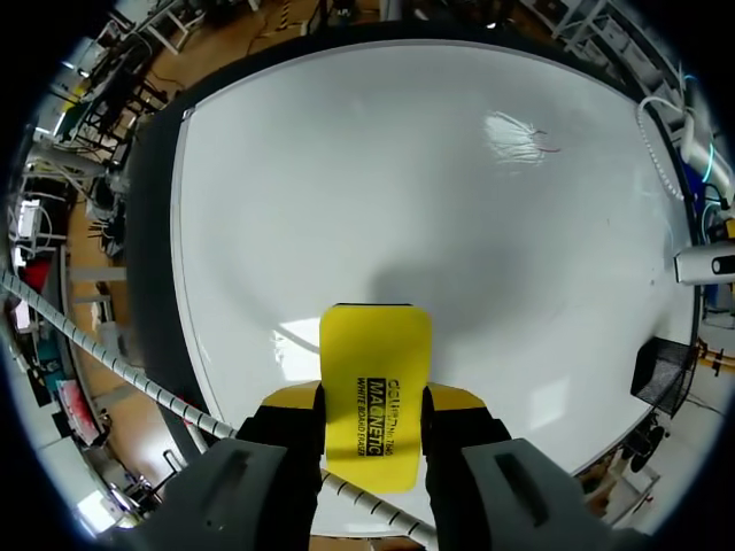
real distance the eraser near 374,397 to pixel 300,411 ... 3.3 centimeters
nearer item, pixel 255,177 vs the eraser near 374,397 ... The eraser near 374,397
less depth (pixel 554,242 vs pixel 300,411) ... Pixel 300,411
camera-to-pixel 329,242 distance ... 17.5 centimeters
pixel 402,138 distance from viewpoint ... 17.0 centimeters
